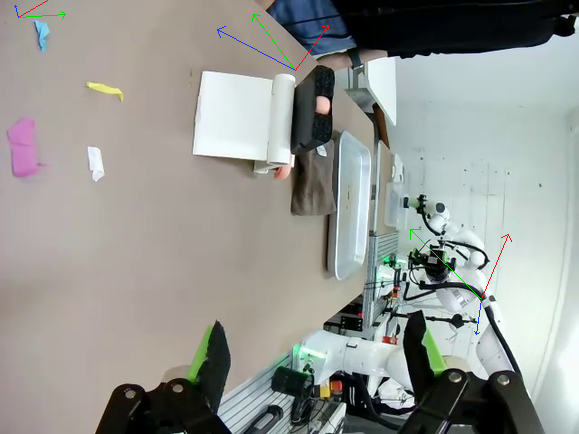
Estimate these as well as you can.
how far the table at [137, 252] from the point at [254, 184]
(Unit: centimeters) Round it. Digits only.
22
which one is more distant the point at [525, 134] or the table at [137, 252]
point at [525, 134]
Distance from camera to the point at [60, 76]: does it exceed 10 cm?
Yes.
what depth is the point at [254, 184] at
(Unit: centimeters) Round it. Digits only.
47
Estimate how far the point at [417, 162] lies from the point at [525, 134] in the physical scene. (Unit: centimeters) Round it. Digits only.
133
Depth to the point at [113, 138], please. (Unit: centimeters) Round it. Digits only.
26
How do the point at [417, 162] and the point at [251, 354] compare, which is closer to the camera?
point at [251, 354]
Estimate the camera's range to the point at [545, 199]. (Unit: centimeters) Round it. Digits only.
279
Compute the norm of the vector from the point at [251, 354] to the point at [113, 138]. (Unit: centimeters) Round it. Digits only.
38
